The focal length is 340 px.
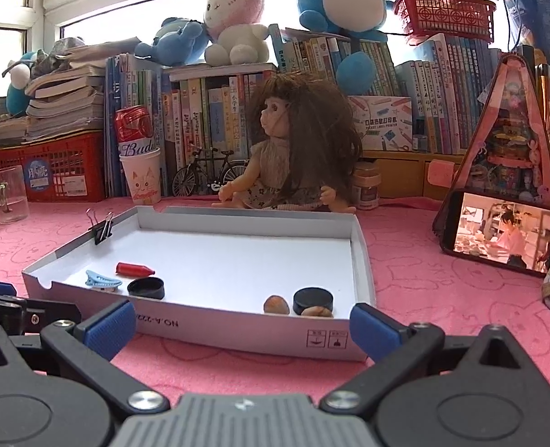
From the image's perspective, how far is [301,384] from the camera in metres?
0.20

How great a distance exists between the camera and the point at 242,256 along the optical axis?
0.38m

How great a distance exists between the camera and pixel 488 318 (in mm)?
246

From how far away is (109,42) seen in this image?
1.917ft

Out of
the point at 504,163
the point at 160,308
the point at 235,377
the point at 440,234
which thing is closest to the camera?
the point at 235,377

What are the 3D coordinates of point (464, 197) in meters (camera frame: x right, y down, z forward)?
(0.235, -0.031, 0.370)

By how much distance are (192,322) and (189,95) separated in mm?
522

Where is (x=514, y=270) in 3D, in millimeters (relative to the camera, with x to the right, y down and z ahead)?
(282, 54, 321)

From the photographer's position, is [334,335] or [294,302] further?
[294,302]

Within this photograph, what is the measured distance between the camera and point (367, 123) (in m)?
0.57

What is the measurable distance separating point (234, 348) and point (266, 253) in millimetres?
170

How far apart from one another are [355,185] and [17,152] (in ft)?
2.50

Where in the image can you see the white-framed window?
(177,1)

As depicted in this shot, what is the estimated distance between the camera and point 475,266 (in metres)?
0.34

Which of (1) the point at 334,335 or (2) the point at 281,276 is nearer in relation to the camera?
(1) the point at 334,335

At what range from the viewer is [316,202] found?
0.51 metres

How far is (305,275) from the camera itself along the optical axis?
335 millimetres

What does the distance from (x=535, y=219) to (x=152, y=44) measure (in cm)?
75.2
